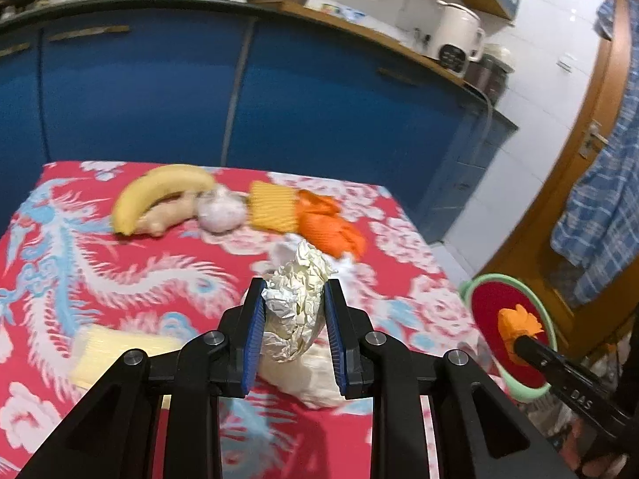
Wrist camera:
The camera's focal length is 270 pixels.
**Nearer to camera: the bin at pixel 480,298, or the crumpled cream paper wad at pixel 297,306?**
the crumpled cream paper wad

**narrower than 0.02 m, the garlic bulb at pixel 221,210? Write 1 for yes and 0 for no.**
0

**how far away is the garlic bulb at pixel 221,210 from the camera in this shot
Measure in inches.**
about 10.6 in

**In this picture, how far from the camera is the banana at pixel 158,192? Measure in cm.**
about 27.8 cm

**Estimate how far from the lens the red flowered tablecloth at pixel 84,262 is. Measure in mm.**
about 199 mm

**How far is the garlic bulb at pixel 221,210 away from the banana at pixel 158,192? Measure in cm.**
about 8.3 cm

